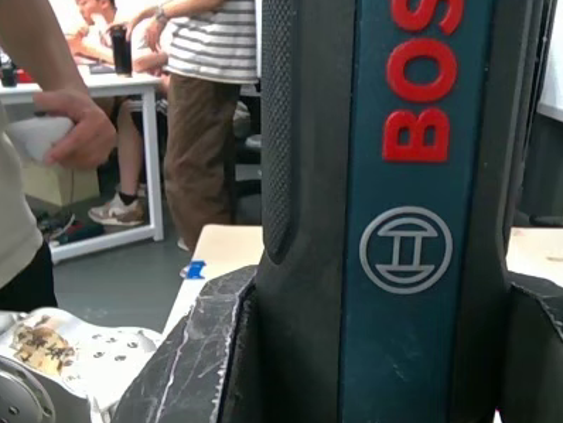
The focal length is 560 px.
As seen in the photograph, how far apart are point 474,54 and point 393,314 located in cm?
3.4

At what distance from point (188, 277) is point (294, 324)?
0.538 meters

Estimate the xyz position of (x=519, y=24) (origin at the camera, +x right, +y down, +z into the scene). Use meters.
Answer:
(0.028, -0.022, 0.062)

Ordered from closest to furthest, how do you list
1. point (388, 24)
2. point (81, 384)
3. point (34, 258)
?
1. point (388, 24)
2. point (81, 384)
3. point (34, 258)

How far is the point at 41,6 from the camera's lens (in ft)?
2.379

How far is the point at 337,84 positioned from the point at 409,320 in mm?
32

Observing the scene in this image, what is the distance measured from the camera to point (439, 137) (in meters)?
0.065

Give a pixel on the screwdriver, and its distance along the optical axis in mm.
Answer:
[408, 167], 66 mm

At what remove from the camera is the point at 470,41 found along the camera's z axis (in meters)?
0.062

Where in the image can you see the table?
[43,92]

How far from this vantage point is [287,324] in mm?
76

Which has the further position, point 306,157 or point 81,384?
point 81,384

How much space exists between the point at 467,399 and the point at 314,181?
39 millimetres

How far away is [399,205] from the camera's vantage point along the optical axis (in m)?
0.067

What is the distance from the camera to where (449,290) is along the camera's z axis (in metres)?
0.071

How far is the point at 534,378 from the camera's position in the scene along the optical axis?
0.230 feet

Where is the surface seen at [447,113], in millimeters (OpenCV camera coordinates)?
(20, -11, 64)

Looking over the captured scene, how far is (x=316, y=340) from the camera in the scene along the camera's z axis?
0.245ft

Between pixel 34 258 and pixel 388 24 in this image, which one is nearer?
pixel 388 24
